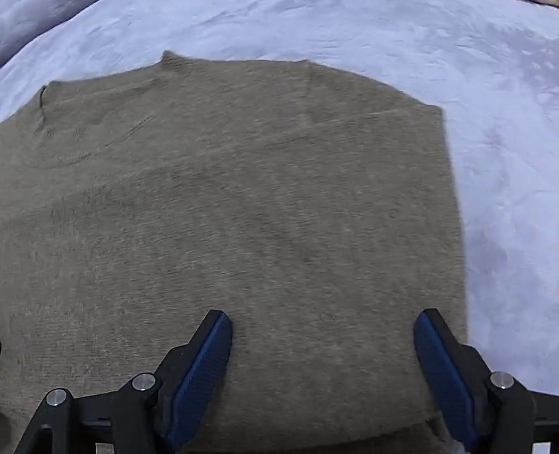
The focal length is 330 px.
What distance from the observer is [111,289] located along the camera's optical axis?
129 mm

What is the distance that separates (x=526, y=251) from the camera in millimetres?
126

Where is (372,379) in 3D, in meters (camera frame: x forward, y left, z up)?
(0.102, -0.031, -0.054)

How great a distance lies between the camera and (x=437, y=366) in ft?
0.274

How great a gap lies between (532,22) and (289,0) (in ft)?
0.968

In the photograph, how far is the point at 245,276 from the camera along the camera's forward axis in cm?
12.8

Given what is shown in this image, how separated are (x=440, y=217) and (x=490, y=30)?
0.766ft

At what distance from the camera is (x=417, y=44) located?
202 mm

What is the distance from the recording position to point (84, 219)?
150 mm

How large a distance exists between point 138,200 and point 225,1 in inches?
9.16

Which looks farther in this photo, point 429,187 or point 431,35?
point 431,35

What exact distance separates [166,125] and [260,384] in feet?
0.485

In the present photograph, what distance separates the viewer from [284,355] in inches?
4.38

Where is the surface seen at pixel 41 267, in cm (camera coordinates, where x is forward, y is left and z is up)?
(13.6, 12.5, -2.0)

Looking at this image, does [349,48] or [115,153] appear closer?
[115,153]

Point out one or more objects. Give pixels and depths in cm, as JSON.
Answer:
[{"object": "sweater", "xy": [225, 200], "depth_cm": 14.6}]

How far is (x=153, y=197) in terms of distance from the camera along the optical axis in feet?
0.498

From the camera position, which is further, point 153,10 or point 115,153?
point 153,10
